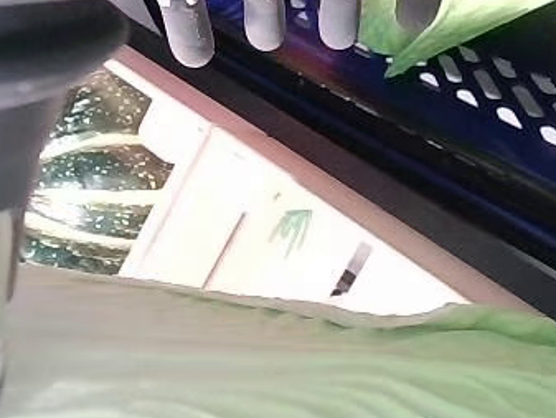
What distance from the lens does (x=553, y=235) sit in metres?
0.260

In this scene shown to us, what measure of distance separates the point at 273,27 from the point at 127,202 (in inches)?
7.19

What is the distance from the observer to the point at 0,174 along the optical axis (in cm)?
5.5

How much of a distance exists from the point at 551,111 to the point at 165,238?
0.235 meters

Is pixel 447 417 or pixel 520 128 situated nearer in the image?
pixel 447 417

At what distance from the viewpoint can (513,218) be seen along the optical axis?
0.271 metres

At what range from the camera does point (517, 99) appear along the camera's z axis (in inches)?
11.94

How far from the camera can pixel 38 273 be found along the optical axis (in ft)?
0.377

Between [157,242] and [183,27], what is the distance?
18.1 cm

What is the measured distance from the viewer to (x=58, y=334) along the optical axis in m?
0.102

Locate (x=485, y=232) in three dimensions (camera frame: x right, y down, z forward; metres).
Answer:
(0.108, 0.012, 0.267)

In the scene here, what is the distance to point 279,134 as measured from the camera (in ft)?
0.976

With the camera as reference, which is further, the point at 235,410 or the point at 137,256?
the point at 137,256

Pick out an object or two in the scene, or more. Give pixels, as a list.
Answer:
- cabbage [299,413]

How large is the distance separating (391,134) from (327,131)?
0.125ft

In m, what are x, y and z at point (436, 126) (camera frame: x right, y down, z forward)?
(0.091, -0.048, 0.294)

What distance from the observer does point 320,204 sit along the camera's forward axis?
26.3 centimetres

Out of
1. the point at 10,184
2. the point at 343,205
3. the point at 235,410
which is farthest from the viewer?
the point at 343,205
